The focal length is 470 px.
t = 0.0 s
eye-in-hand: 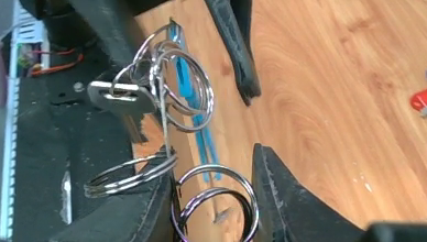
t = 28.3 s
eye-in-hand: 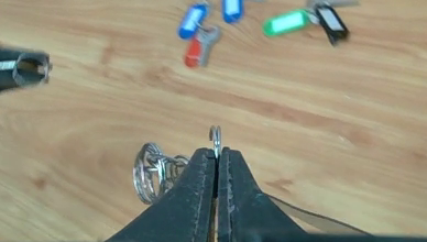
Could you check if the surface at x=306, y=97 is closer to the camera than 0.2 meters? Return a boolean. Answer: False
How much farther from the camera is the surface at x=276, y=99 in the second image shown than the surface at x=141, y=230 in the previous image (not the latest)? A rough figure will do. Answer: 0.35 meters
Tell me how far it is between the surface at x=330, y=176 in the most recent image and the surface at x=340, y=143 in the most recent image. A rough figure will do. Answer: 0.03 meters
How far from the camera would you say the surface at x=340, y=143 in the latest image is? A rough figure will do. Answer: 0.39 meters
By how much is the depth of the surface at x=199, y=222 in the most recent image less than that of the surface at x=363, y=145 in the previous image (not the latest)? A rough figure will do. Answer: 0.38 meters
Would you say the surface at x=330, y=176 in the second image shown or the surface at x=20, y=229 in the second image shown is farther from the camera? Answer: The surface at x=20, y=229 in the second image shown
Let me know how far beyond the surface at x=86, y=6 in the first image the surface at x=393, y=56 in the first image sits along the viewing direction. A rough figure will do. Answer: 0.34 meters
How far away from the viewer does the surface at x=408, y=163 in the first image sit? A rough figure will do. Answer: 0.45 meters
